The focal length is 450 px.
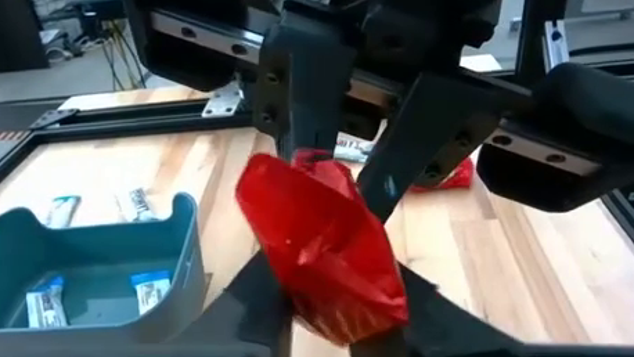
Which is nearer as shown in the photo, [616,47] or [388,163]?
[388,163]

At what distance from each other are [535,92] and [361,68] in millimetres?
61

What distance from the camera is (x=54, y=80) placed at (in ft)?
11.174

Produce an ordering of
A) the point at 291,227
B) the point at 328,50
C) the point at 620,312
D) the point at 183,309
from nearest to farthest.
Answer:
the point at 291,227
the point at 328,50
the point at 183,309
the point at 620,312

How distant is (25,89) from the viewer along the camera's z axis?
3.339 m

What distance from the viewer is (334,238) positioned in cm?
7.6

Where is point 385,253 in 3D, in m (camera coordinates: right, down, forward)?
(0.011, 0.013, 0.077)

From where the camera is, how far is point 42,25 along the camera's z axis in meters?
4.074

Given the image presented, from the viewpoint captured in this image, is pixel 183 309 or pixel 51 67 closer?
pixel 183 309

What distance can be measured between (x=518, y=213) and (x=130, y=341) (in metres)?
0.356

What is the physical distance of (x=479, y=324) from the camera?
6.7 centimetres

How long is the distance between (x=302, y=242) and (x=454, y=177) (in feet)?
1.383

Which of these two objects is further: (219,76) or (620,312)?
(620,312)

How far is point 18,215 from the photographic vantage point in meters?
0.391

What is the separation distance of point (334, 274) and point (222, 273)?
0.356 meters

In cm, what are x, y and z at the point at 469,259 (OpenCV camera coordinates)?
(13.0, 6.9, 39.9)

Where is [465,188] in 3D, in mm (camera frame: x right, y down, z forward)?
(151, 11, 477)

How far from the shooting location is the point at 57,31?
404.1 centimetres

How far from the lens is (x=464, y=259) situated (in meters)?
0.399

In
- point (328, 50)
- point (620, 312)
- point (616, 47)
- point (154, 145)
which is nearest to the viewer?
point (328, 50)

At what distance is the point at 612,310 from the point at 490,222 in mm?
116

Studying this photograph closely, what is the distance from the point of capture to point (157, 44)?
0.172 meters

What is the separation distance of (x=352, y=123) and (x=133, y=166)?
0.482m
